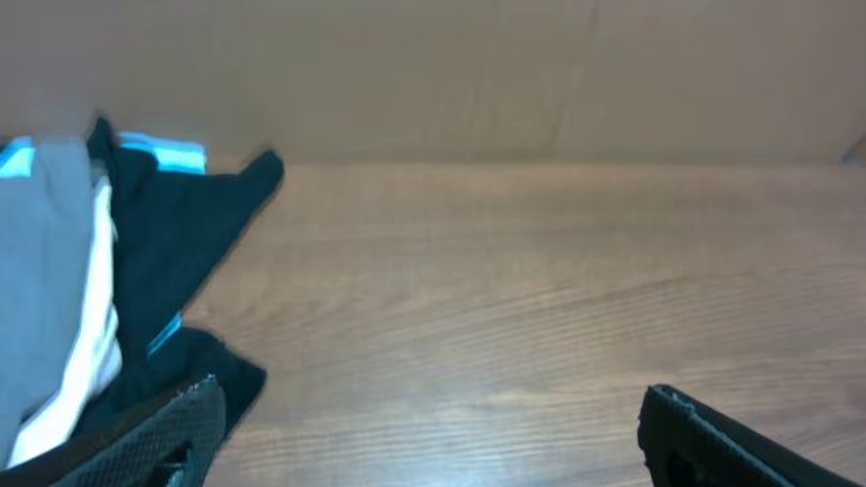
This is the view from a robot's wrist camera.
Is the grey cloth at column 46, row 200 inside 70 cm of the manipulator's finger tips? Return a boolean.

True

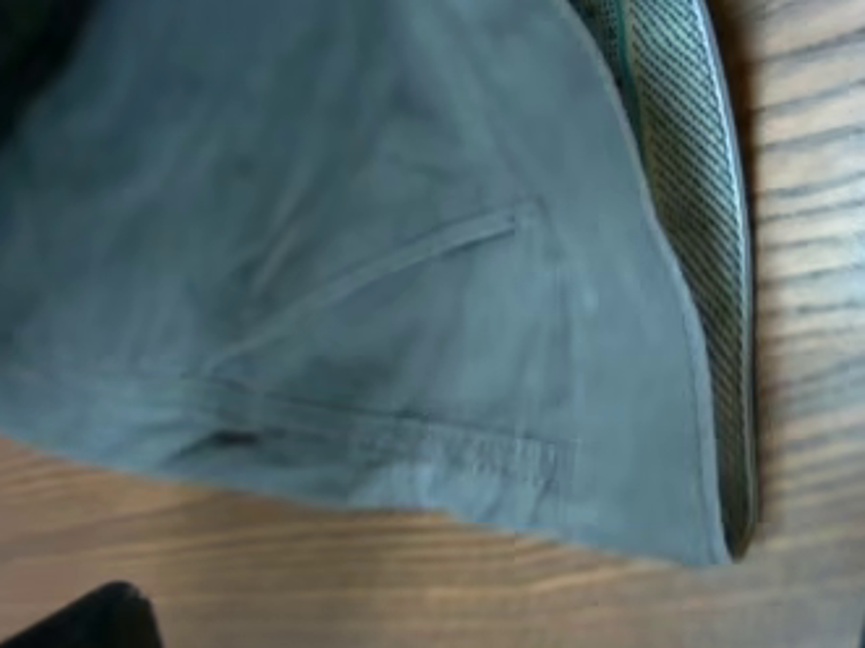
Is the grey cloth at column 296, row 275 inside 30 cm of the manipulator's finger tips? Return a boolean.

True

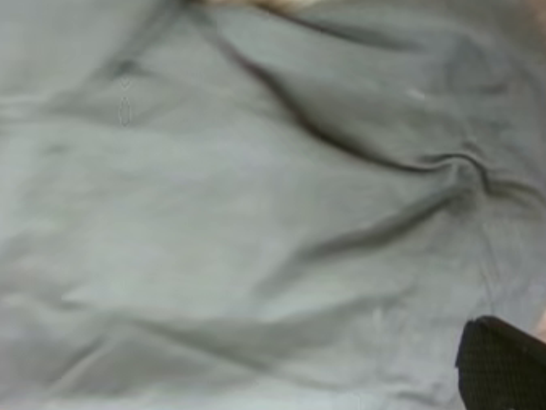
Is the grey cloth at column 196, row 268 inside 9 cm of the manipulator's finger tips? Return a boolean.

False

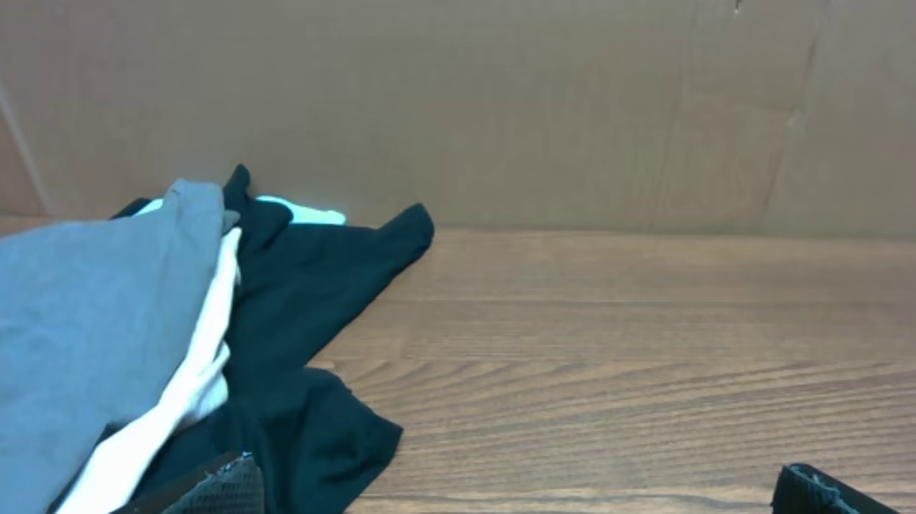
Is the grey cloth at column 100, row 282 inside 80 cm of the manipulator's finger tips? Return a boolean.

True

